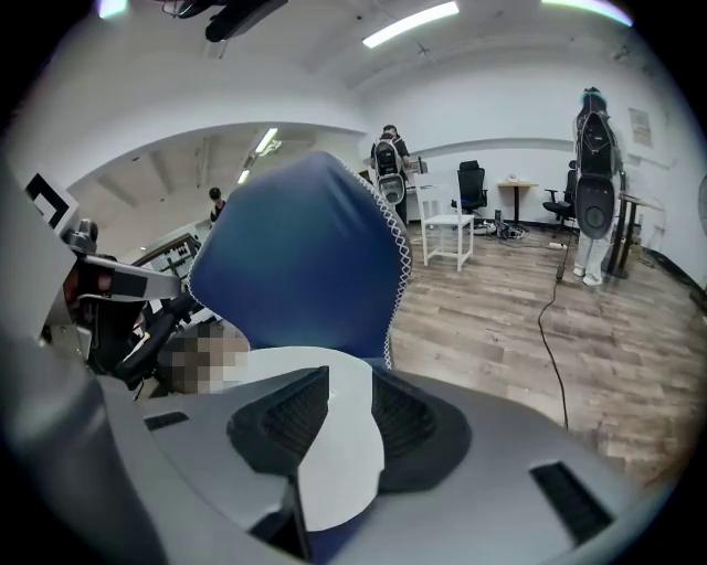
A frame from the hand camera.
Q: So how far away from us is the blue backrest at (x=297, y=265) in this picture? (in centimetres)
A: Approx. 26.3 cm
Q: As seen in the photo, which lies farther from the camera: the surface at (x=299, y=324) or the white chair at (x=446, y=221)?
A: The white chair at (x=446, y=221)
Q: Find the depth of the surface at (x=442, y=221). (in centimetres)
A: Approx. 124.0 cm
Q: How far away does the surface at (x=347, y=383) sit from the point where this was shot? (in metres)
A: Approx. 0.249 m
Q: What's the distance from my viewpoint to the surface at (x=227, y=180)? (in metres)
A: Approx. 4.251 m
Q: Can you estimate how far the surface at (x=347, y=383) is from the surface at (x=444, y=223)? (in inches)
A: Approx. 54.7 in
